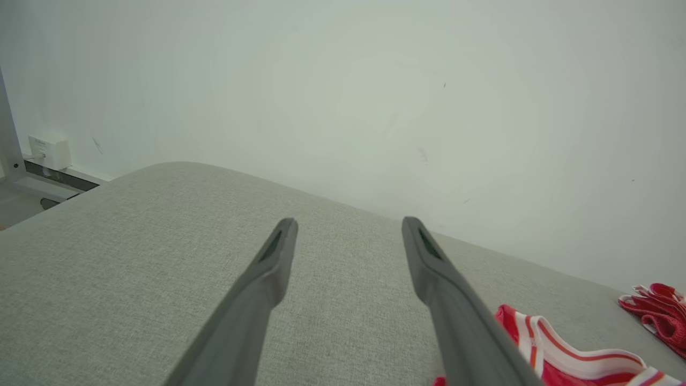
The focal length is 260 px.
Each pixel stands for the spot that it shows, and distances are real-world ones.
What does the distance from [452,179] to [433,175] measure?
5.1cm

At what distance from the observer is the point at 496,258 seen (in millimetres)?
431

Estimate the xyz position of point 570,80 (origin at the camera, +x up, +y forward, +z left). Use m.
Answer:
(0.283, 0.570, -0.517)

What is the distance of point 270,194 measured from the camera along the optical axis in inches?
15.97

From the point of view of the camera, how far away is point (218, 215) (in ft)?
1.045

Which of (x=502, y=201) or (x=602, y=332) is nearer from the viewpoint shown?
(x=602, y=332)

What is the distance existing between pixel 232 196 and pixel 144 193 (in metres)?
0.106

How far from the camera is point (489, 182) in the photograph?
2.206 feet

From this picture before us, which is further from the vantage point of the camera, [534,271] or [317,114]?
[317,114]

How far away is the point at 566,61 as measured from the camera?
1.825 feet

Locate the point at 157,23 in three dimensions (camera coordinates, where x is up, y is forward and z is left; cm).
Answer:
(42.5, 58.3, 43.5)

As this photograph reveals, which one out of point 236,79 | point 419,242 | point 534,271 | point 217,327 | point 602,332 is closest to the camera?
point 217,327

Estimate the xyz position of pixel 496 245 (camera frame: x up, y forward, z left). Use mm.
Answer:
(-117, 743, -440)

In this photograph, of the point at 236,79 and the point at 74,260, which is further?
the point at 236,79

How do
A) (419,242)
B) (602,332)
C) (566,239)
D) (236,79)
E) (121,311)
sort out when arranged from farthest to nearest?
(566,239), (236,79), (602,332), (121,311), (419,242)

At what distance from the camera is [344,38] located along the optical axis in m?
0.572

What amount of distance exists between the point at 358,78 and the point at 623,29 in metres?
0.585

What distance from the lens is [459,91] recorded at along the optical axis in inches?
23.47

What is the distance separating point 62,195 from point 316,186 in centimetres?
68.1

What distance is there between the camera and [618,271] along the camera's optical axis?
752 mm

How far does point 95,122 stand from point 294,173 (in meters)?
0.580

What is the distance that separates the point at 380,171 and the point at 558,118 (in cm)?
43.9

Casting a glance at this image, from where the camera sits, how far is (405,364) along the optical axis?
211mm
